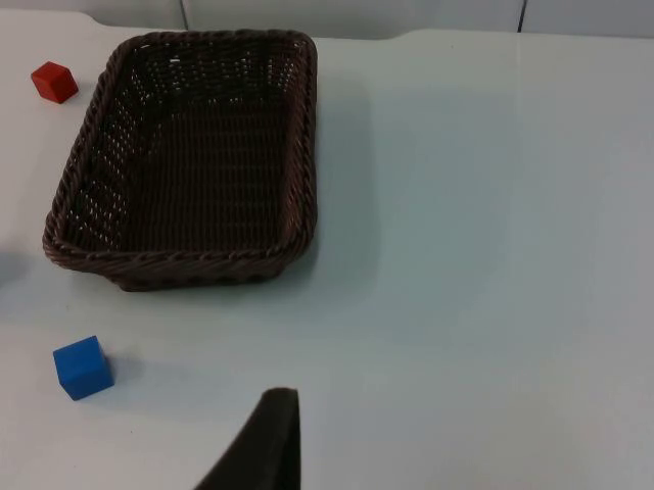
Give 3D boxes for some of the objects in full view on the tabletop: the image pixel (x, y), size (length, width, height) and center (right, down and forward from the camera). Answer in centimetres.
blue cube: [83, 370], [3.1, 2.8, 2.7], [-16.5, 8.7, 42.7] cm

